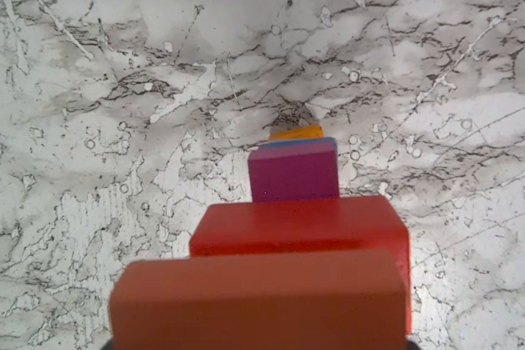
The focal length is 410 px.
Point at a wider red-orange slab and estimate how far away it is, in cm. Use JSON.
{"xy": [247, 337], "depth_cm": 8.3}
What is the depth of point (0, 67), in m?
0.235
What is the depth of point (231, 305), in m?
0.082
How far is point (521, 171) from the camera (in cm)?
22.0
